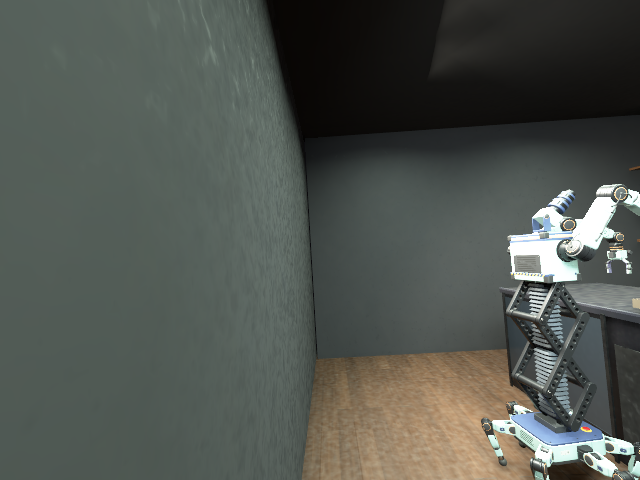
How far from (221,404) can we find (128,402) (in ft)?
1.116

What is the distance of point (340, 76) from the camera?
2.826m

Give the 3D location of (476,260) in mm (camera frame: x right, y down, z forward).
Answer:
(2055, 269, 4122)

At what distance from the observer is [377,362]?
385.4 centimetres

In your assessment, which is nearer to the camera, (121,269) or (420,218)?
(121,269)

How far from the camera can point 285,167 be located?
2.077 meters

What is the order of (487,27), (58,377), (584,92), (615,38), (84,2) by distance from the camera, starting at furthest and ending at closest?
(584,92) > (615,38) > (487,27) > (84,2) > (58,377)

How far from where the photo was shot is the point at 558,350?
1.736 metres

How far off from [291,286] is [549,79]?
3278 mm

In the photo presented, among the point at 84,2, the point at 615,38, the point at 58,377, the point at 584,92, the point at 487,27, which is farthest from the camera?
the point at 584,92

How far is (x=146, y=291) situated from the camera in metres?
0.428

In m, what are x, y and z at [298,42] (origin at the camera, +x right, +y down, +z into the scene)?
(-0.160, -1.474, 2.343)

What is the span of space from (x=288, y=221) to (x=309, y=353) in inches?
63.60

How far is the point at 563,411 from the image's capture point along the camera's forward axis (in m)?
1.720

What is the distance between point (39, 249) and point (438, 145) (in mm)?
4522

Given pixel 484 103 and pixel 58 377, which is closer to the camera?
pixel 58 377

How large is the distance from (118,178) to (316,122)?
365.1 centimetres

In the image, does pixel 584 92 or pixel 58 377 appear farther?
pixel 584 92

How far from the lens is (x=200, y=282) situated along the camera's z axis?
0.607 meters

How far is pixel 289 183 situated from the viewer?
225.5 centimetres

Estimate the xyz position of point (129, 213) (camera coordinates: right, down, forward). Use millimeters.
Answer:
(-244, -34, 401)

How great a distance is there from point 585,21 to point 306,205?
2.996m

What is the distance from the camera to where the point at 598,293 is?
2493 mm
